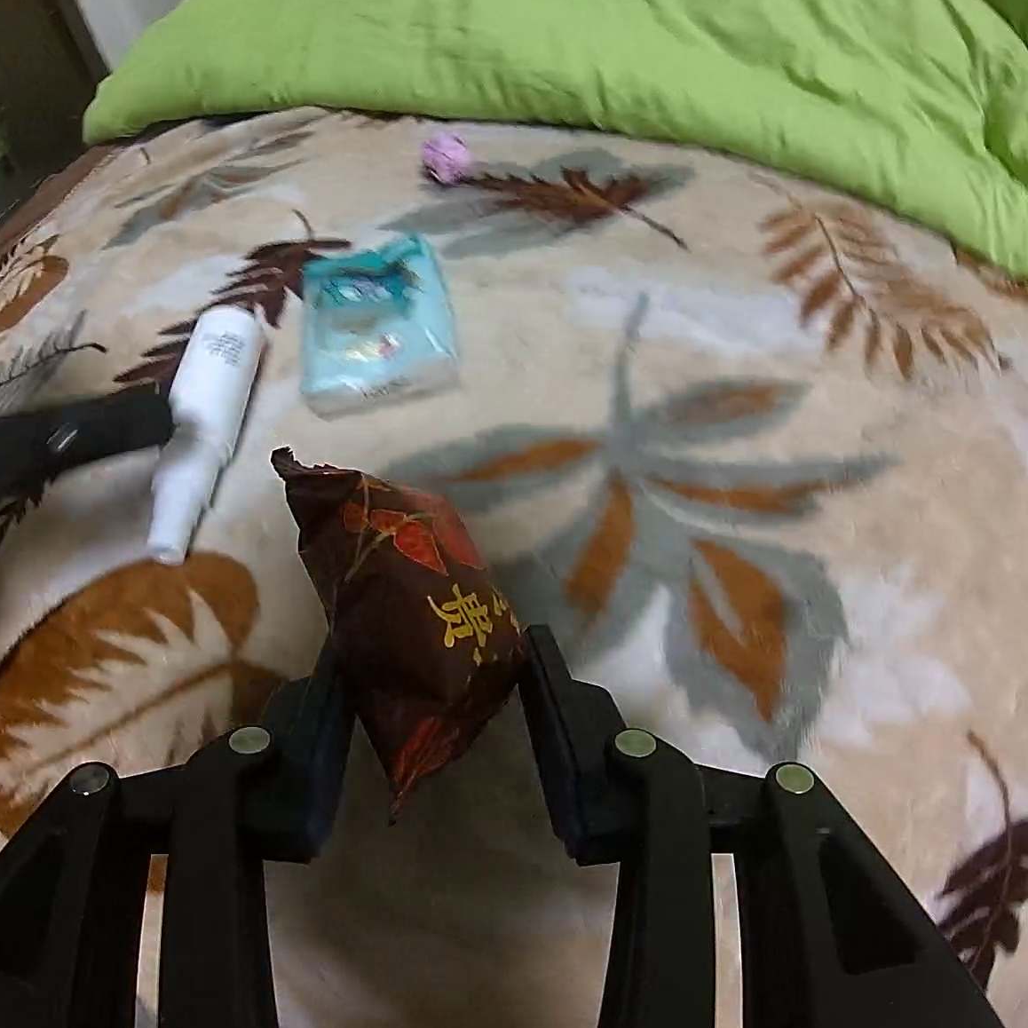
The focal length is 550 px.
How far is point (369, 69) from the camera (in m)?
0.32
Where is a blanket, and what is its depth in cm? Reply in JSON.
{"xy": [712, 327], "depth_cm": 18.2}
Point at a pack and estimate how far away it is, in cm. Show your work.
Location: (379, 327)
Edge pixels: (301, 343), (450, 305)
Apparent size = √((450 − 301)² + (343 − 305)²) = 154 px
True size ≈ 5.5 cm
Depth = focal length × true size / apparent size = 550 × 5.5 / 154 = 19.6 cm
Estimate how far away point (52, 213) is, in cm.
40.0
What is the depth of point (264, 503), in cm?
17.5
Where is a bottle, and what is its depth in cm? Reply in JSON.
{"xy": [215, 389], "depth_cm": 18.4}
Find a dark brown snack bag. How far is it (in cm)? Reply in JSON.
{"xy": [410, 593], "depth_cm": 9.7}
